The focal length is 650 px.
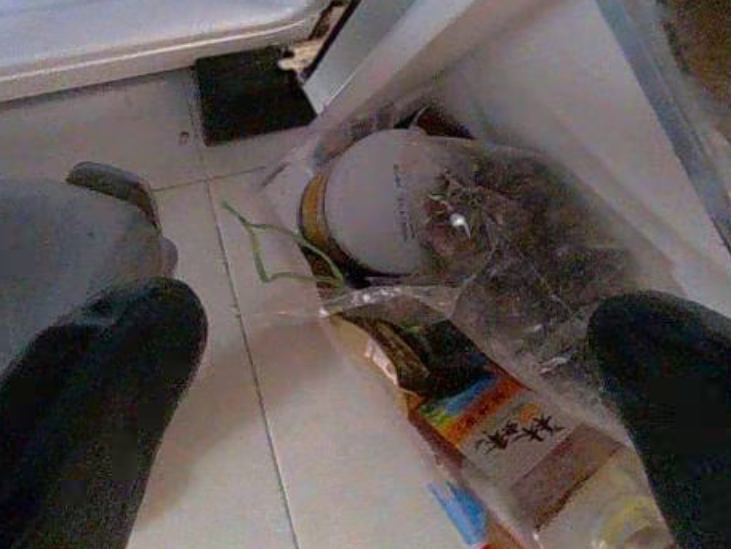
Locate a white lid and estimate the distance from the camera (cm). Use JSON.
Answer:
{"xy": [367, 202], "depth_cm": 36.4}

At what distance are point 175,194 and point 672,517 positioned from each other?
49.6 centimetres

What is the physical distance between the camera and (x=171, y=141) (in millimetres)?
527

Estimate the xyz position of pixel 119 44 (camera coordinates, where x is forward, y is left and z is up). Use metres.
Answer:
(0.432, 0.170, 0.159)

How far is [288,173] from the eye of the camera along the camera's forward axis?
0.50 m

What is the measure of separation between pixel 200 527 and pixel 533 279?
0.37 meters

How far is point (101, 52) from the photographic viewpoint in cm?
43.1

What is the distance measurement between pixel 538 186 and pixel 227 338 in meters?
0.32

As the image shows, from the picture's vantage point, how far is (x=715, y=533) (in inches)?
3.12

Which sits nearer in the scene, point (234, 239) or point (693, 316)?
point (693, 316)

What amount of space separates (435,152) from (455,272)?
0.221ft

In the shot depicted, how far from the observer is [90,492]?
0.224ft

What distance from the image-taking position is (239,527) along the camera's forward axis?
54.2cm

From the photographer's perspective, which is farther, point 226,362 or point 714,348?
point 226,362

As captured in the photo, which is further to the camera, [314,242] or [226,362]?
[226,362]

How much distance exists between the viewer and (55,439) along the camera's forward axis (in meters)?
0.06

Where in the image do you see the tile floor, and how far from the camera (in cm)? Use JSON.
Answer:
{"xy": [232, 396], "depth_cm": 54.4}

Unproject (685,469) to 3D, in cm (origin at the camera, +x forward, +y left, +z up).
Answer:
(8.5, -4.1, -2.5)

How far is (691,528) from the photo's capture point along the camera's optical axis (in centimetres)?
8.4
